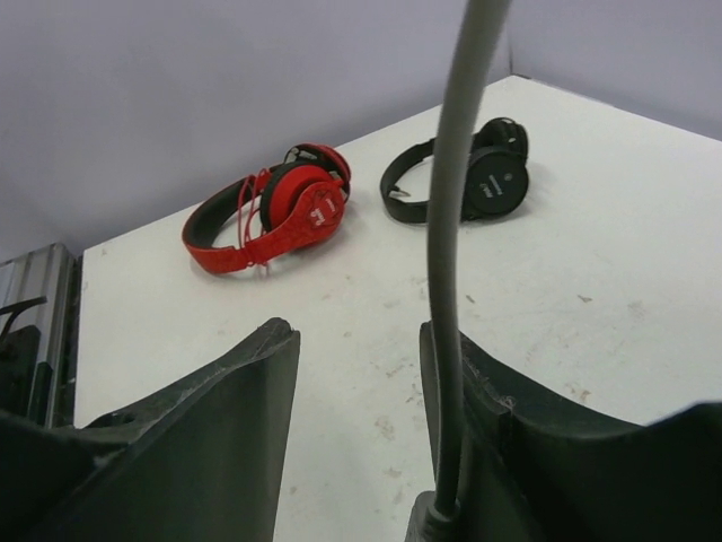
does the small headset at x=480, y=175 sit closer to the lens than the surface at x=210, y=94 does yes
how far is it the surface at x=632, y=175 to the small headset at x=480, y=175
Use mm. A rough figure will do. approximately 173 mm
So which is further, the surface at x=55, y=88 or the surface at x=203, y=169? the surface at x=203, y=169
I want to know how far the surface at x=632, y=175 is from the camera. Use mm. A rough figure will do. approximately 510 mm
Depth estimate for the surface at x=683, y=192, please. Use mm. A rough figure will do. approximately 469 mm
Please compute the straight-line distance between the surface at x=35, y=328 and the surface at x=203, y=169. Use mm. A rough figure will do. approximately 301 mm
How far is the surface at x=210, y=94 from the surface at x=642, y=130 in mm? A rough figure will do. approximately 549 mm
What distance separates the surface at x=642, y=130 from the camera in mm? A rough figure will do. approximately 573 mm
